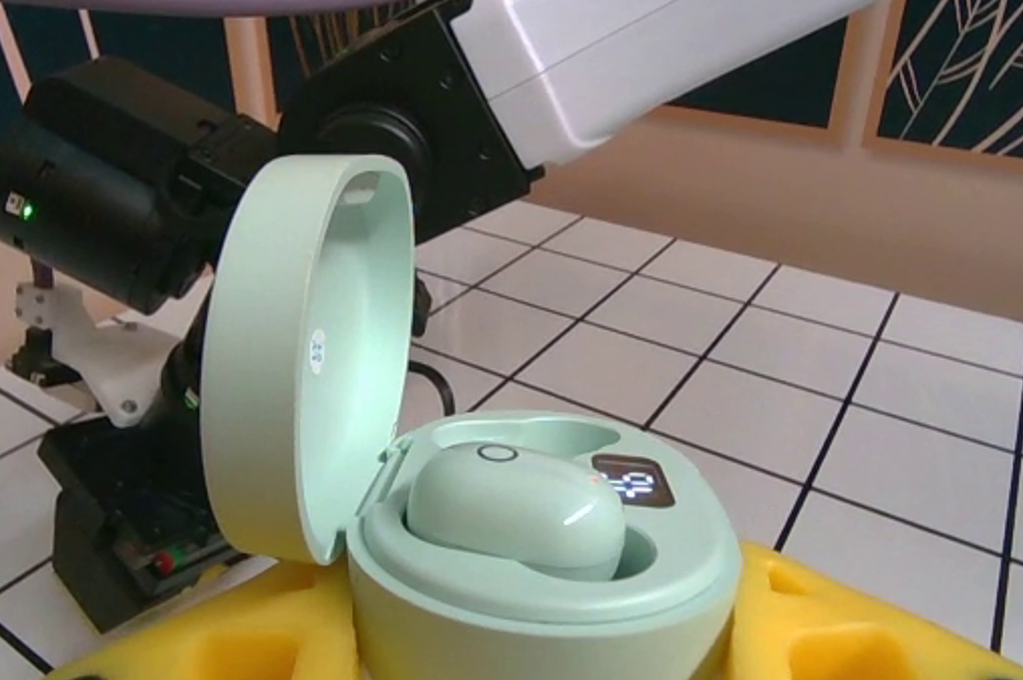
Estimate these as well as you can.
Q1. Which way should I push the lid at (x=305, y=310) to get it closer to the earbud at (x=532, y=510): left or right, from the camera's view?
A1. right

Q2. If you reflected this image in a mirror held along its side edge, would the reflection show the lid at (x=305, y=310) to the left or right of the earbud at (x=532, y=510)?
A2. right

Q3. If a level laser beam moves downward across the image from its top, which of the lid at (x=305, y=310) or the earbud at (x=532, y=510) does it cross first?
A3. the lid

